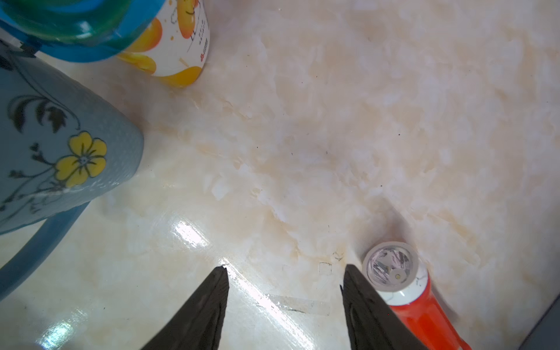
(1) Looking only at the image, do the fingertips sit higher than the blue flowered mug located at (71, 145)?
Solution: No.
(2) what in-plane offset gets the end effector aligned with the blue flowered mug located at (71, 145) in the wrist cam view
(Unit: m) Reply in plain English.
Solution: 0.090m left and 0.059m up, then it's aligned.
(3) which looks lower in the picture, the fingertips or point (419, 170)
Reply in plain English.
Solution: In the picture, the fingertips appear lower than point (419, 170).
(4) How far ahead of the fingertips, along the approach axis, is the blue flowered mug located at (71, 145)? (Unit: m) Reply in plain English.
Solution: Approximately 0.017m.
